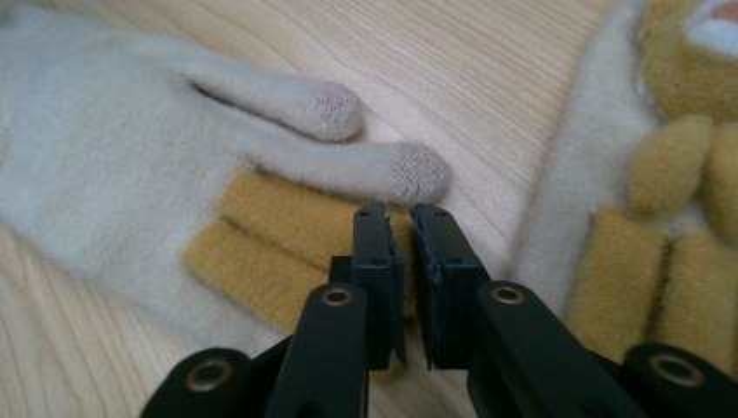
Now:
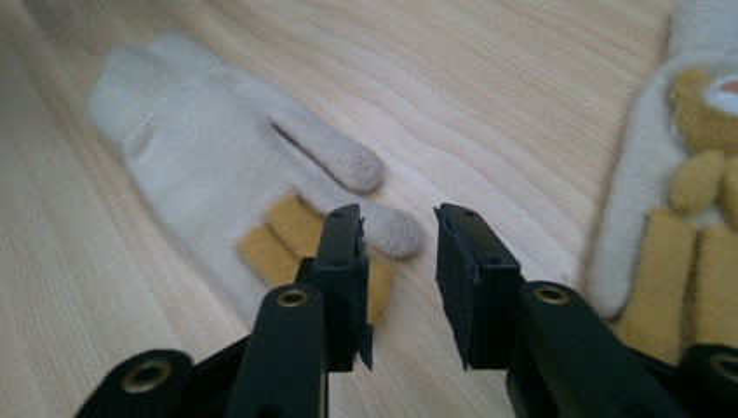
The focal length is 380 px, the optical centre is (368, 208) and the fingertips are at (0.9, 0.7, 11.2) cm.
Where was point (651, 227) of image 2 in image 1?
[597, 237]
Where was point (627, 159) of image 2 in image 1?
[569, 131]
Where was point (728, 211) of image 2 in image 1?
[714, 211]
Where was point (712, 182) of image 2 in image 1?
[692, 165]
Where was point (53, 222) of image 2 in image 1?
out of view
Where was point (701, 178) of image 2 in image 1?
[674, 159]
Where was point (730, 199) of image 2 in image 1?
[718, 192]
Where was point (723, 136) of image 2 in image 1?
[711, 92]
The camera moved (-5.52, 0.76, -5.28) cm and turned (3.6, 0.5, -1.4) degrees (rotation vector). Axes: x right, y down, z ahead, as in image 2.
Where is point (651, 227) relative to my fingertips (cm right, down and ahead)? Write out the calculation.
Same point in image 1: (597, 237)
Lens distortion: small
Without the rotation = (597, 237) rotated by (-3.6, -0.5, 1.4) degrees = (593, 267)
Parallax in x = 593 - 651 = -58 px
Pixels from centre = 593 - 368 = 225 px
Depth = (focal length · move right - pixels from centre · move ahead) / parallax = (380 · (-5.52) - 225 · (-5.28)) / (-58) = (-2097.6 - (-1188)) / (-58) = -909.6 / (-58) = 15.7 cm
Right of the camera ≈ 11.9 cm
Down from the camera ≈ 0.8 cm
Offset = (right, down, depth) - fingertips = (11.9, 0.8, 15.7) - (0.9, 0.7, 11.2) = (11.0, 0.1, 4.5) cm
Would the fingertips close on that exact spot? no
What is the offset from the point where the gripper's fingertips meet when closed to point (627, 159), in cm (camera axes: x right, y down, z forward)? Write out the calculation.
Same point in image 1: (569, 131)
Lens distortion: small
Without the rotation = (569, 131) rotated by (-3.6, -0.5, 1.4) degrees = (564, 161)
Parallax in x = 564 - 627 = -63 px
Pixels from centre = 564 - 368 = 196 px
Depth = (focal length · move right - pixels from centre · move ahead) / parallax = (380 · (-5.52) - 196 · (-5.28)) / (-63) = (-2097.6 - (-1034.88)) / (-63) = -1062.72 / (-63) = 16.9 cm
Right of the camera = (x - centre x) · depth / focal length = (627 - 368) · 16.9 / 380 = 11.5 cm
Down from the camera = (y - centre y) · depth / focal length = (159 - 208) · 16.9 / 380 = -2.2 cm
Offset = (right, down, depth) - fingertips = (11.5, -2.2, 16.9) - (0.9, 0.7, 11.2) = (10.6, -2.9, 5.7) cm
Would the fingertips close on that exact spot? no
